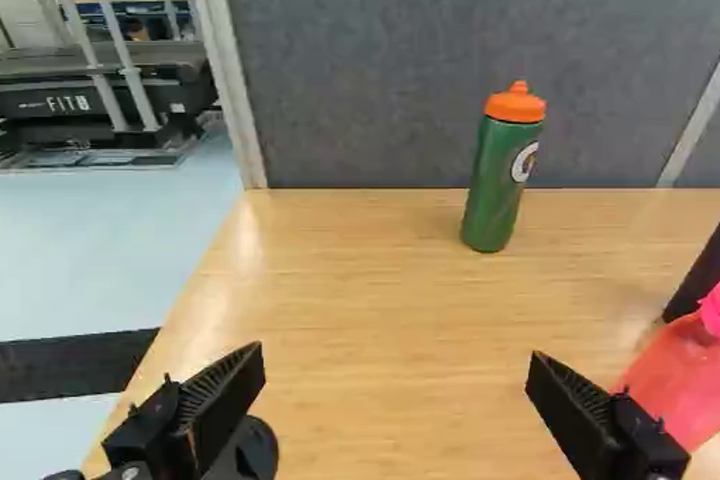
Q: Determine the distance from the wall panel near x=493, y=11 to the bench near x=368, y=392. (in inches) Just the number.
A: 23.1
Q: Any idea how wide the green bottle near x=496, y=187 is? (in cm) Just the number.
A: 7.4
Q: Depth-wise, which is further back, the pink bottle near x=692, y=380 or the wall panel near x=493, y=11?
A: wall panel
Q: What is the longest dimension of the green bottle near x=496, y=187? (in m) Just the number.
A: 0.222
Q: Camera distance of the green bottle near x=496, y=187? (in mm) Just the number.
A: 437
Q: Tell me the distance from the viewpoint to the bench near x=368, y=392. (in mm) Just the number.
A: 326
